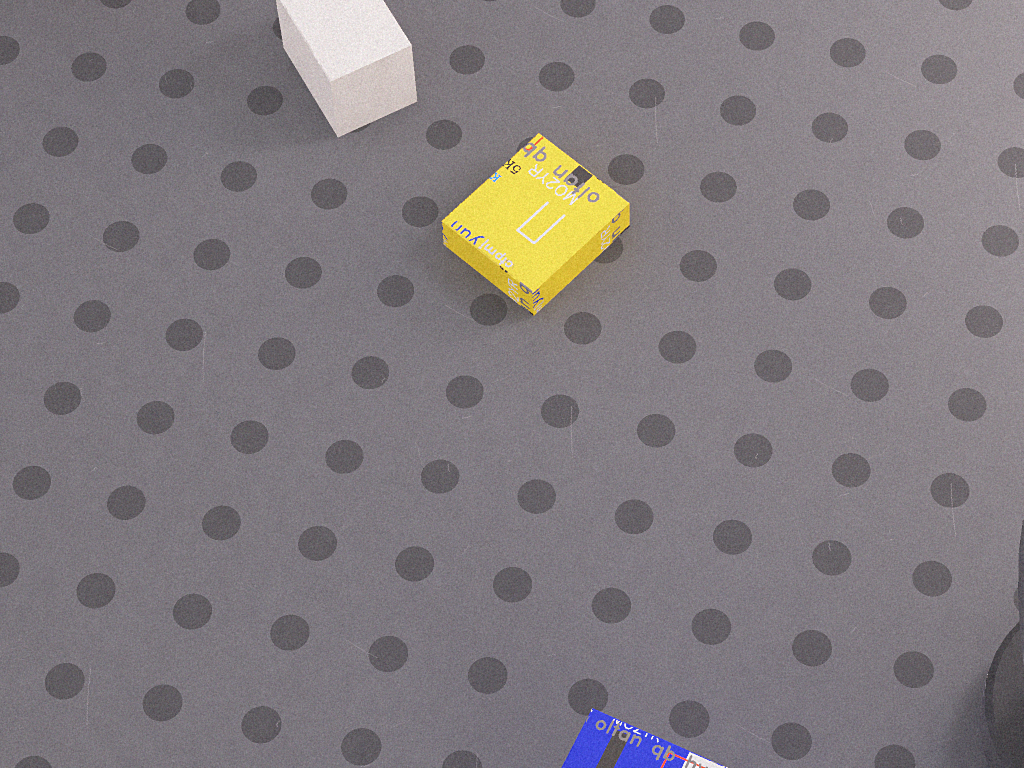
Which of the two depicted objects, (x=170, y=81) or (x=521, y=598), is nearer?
(x=521, y=598)

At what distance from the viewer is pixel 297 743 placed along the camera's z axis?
1.687m

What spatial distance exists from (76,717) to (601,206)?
42.8 centimetres

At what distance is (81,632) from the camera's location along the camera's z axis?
1724 millimetres

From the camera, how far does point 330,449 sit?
1776mm

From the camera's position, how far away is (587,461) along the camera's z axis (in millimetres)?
1767

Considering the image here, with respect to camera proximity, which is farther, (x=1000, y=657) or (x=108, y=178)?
(x=108, y=178)

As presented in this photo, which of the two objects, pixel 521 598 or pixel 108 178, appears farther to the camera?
pixel 108 178

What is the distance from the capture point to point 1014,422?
1.771m

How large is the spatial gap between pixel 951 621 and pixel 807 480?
0.117 m

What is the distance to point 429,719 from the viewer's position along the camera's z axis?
66.61 inches

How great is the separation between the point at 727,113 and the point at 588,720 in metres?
0.523

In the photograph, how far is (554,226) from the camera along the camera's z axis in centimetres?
181.2

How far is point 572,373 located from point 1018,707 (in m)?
0.331

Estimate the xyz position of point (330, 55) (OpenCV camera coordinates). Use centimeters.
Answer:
(-10.8, -19.6, 183.6)

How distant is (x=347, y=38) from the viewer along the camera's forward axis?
1842 mm

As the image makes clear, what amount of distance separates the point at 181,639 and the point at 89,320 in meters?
0.218

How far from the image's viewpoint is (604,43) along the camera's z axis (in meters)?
1.909

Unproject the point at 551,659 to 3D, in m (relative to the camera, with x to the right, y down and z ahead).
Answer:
(0.022, 0.153, 1.707)

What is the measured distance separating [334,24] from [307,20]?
17mm

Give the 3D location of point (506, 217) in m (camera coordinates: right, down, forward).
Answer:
(-0.003, -0.098, 1.816)
